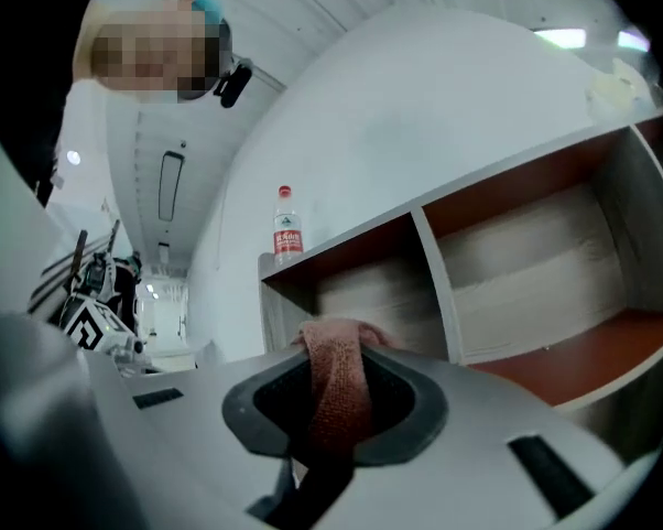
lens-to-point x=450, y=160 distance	22 cm.
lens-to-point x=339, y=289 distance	36 cm.
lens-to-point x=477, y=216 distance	18 cm.
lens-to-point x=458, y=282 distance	22 cm.
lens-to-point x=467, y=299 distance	21 cm.
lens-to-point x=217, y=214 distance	135 cm.
